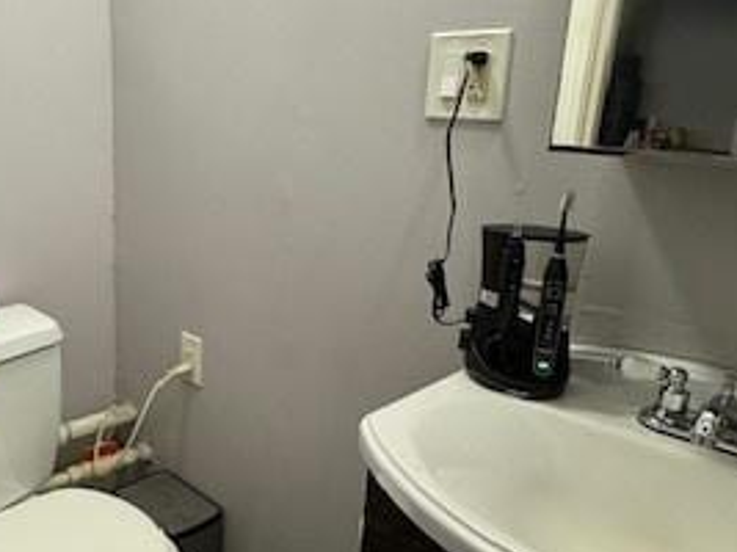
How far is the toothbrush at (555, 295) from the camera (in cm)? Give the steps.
Edges: (565, 196), (560, 390)
Actual span across the line of sight: about 25.8 cm
Span in pixels = sqrt((565 - 560)^2 + (390 - 196)^2) = 194 px
Focal length: about 700 px
Depth = focal length * actual span / span in pixels = 700 * 25.8 / 194 = 93.1 cm
